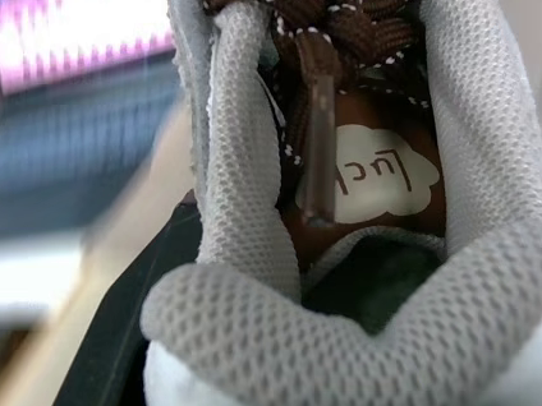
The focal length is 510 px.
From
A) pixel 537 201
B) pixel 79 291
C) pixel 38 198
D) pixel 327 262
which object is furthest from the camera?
pixel 38 198

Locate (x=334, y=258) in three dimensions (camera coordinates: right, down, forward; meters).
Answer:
(0.010, 0.009, 0.083)

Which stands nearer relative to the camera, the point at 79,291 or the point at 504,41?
the point at 504,41

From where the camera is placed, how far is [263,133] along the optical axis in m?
0.068

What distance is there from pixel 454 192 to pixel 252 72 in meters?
0.033

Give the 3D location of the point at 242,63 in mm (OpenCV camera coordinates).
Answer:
(-4, -19, 67)

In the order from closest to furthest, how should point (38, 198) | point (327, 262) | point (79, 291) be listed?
point (327, 262) < point (79, 291) < point (38, 198)

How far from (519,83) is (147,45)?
1.765 ft

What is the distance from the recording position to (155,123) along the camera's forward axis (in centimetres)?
48.8

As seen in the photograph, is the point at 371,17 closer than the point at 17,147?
Yes

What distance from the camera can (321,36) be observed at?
72 millimetres

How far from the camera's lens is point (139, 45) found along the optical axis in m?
0.553

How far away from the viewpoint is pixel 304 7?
7.1 centimetres

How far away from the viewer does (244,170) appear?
6.4 centimetres

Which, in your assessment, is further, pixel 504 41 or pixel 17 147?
pixel 17 147

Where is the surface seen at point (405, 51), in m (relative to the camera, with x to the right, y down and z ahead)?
(0.022, -0.025, 0.080)

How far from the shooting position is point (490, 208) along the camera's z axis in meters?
0.063

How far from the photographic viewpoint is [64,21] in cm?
56.9

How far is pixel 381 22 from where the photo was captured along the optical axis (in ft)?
0.249

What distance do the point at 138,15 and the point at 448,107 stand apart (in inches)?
21.37
